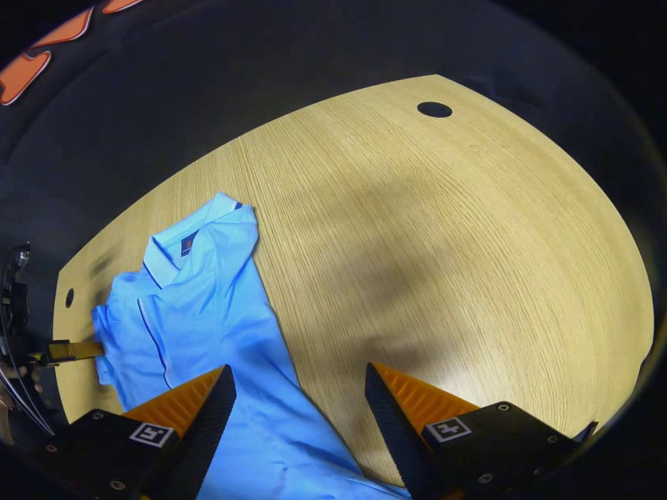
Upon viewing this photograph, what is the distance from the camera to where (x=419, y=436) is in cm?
6.7

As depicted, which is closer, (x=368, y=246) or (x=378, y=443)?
(x=378, y=443)

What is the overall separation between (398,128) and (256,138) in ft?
0.770

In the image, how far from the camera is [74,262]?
0.397 metres

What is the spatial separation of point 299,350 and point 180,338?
0.132 metres

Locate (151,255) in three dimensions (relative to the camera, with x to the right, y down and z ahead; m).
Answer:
(-0.256, 0.006, 0.297)

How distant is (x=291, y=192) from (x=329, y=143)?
10.5 cm

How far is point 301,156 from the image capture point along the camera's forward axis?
33.0 cm

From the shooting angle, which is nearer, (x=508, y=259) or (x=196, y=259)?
(x=508, y=259)

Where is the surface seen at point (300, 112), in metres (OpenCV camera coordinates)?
(-0.049, -0.283, 0.397)

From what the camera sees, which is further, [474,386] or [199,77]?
[199,77]

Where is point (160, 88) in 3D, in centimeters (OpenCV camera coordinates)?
(-23.4, -27.9, 23.4)

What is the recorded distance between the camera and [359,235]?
0.248 m

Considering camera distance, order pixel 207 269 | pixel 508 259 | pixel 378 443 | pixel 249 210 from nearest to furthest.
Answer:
pixel 378 443
pixel 508 259
pixel 207 269
pixel 249 210

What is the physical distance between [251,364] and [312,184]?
23.4 centimetres

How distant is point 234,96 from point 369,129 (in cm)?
22.4

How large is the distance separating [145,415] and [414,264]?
22.5 centimetres

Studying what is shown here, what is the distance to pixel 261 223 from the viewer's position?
0.288 metres

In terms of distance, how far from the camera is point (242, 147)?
0.383 m

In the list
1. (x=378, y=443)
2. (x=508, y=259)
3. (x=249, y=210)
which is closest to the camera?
(x=378, y=443)

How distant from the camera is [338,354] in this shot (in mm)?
196

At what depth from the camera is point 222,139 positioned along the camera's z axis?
39.3cm

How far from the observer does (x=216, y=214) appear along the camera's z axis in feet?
0.978
